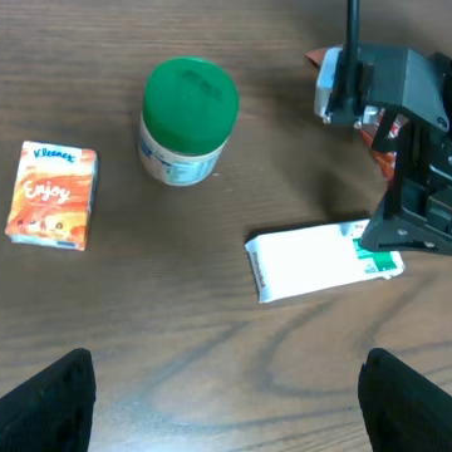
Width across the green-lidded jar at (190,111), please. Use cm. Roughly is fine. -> 6 centimeters, roughly.
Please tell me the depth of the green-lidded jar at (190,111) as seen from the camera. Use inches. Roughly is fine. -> Maybe 11 inches.
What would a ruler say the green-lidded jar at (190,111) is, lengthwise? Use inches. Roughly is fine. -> Roughly 4 inches.
